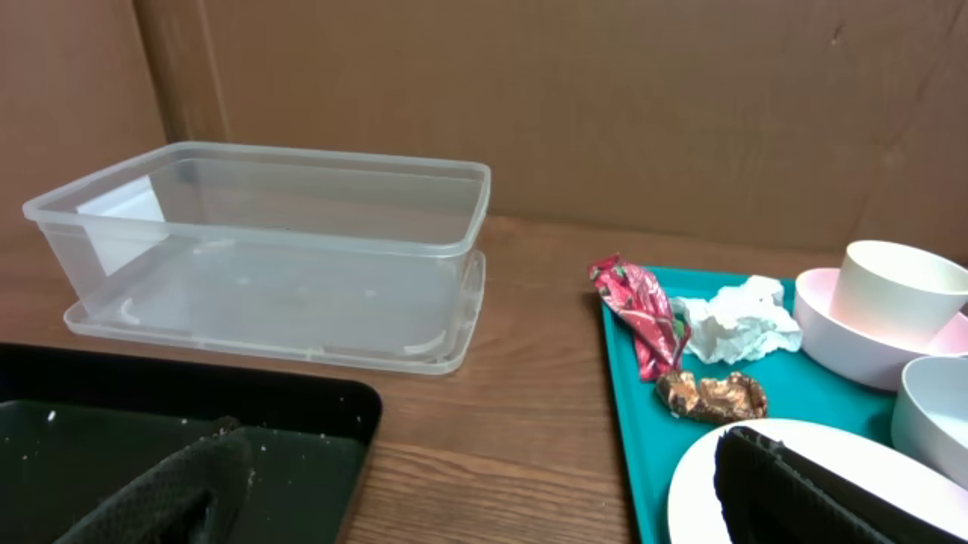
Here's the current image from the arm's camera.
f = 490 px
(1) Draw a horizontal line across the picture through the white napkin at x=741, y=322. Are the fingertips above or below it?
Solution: Below.
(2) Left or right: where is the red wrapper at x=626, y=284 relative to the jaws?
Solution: Right.
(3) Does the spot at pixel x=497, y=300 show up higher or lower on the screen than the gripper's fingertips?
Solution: Higher.
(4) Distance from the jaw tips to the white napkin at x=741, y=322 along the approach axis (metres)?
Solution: Approx. 0.241 m.
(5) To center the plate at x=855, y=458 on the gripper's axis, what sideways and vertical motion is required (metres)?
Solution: Right by 0.214 m / down by 0.148 m.
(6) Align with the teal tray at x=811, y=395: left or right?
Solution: Right.
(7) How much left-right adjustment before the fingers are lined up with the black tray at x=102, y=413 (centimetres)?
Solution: Left by 24.4 cm.
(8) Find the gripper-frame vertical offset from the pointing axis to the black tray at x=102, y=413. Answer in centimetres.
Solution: Down by 14.4 cm.
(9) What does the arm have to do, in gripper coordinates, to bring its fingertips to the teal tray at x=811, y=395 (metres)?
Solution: Right by 0.238 m / down by 0.164 m / forward by 0.210 m.
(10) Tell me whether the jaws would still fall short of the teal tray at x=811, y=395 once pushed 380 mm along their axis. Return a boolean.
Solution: False
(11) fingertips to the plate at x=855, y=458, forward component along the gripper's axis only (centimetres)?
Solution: Approx. 13.5 cm.
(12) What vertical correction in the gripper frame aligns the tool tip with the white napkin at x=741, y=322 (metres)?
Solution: Down by 0.121 m.
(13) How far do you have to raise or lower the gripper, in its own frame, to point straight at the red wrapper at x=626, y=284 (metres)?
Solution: Down by 0.128 m.
